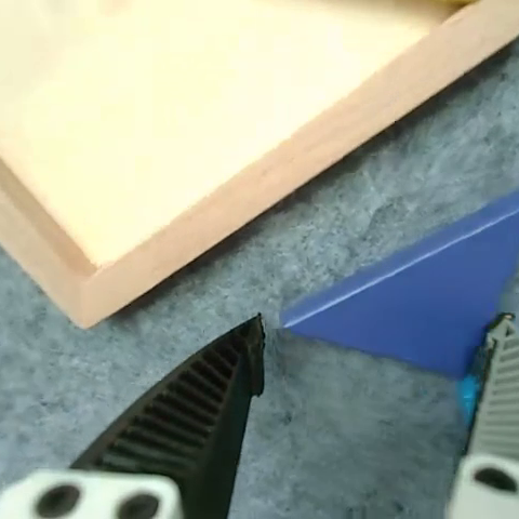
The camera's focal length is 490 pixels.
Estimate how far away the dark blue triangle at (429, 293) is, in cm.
11.8
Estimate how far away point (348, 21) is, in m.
0.098
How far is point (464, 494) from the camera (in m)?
0.068
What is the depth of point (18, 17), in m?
0.099
